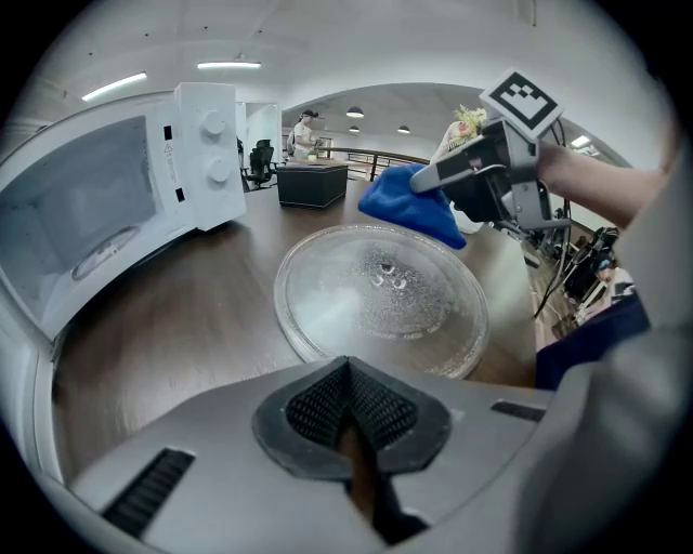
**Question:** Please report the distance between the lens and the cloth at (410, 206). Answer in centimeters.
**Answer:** Approx. 19.1cm.

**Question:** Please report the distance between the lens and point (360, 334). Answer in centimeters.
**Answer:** Approx. 13.6cm.

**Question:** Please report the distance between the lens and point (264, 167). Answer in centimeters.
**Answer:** Approx. 288.3cm.

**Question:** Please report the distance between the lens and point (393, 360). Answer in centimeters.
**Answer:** Approx. 12.0cm.

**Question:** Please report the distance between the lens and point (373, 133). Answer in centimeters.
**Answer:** Approx. 376.8cm.

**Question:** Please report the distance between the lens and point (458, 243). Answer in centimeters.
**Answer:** Approx. 17.6cm.

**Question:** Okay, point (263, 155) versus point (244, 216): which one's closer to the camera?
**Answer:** Point (244, 216).

